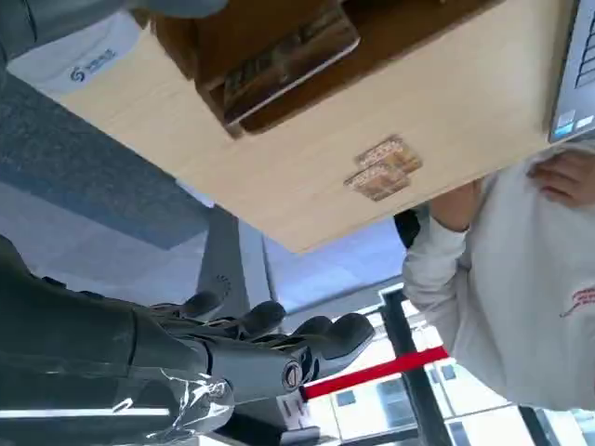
<question>Give me the direct distance from the cards seen at (382, 167) to the tray seen at (277, 47). (in m)</question>
<answer>0.360</answer>
<question>Say the depth of the tray seen at (277, 47). (in m)</question>
<answer>0.160</answer>
<question>In terms of distance to the camera, which is greater: the surface at (144, 268) or the surface at (569, 262)?</question>
<answer>surface at (144, 268)</answer>
<question>Tell me how far into the scene the cards seen at (382, 167) sits, measured from the camera. (in m)</question>
<answer>0.503</answer>
<question>which of the surface at (396, 290) and the surface at (308, 266) does the camera see from farther away</question>
<answer>surface at (396, 290)</answer>
